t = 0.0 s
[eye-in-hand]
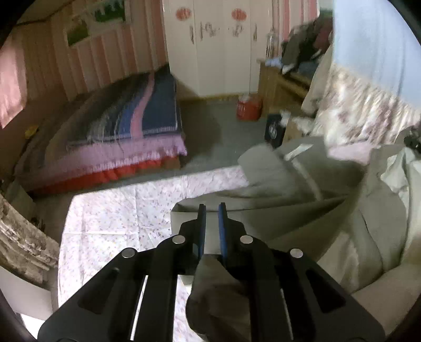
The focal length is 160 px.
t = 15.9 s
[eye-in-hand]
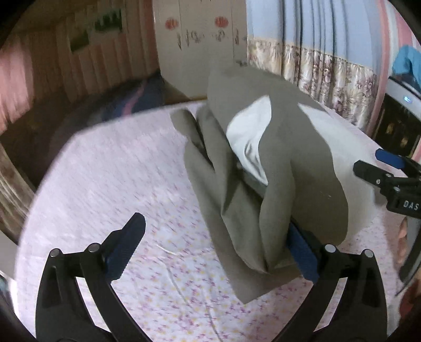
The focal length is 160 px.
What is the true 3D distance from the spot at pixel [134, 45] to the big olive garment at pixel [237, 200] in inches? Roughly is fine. 127 inches
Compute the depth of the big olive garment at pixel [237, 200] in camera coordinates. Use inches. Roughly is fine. 6 inches
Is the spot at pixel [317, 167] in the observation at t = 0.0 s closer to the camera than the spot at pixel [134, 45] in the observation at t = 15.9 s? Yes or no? yes
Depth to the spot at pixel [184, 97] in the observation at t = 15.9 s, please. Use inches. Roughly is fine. 97 inches
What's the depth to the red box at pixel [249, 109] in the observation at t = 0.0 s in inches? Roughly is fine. 70 inches
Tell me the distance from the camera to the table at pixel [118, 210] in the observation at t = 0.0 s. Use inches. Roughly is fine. 11 inches
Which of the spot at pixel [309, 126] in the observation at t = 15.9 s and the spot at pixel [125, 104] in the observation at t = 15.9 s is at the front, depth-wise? the spot at pixel [309, 126] in the observation at t = 15.9 s
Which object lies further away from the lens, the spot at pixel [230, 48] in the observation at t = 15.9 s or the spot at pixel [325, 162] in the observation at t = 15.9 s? the spot at pixel [230, 48] in the observation at t = 15.9 s
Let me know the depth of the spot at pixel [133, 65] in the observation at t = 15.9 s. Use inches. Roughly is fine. 91 inches
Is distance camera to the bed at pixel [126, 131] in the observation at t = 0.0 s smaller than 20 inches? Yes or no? no
